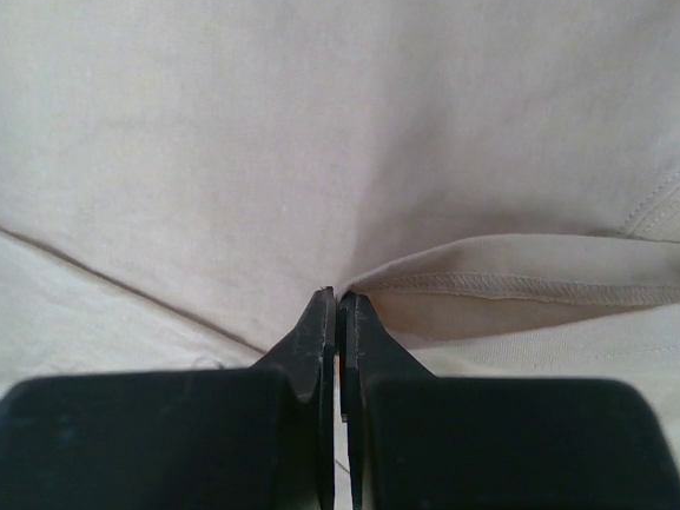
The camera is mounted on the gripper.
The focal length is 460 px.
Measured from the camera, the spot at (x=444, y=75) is 15.4cm away.
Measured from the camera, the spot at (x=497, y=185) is 15.9cm away.
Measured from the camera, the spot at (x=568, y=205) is 15.4cm away.
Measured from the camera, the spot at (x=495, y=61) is 14.8cm away.
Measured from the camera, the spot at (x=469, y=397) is 3.3cm away.
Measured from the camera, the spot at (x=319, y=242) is 18.7cm away.
